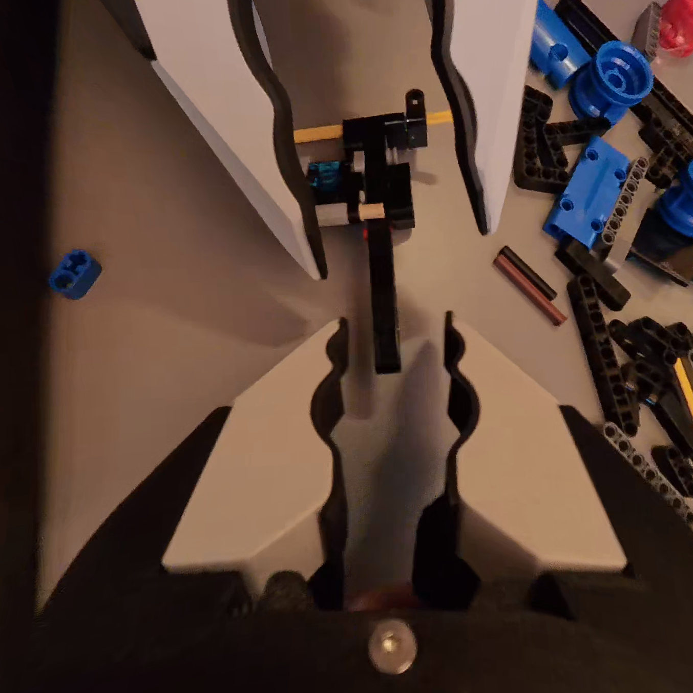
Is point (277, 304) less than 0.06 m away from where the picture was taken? no
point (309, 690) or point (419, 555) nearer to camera point (309, 690)
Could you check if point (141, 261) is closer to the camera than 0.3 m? yes
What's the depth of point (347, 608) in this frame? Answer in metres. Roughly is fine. 0.14
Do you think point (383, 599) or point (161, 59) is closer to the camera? point (161, 59)
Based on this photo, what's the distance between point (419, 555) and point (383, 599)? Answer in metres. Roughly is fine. 0.02
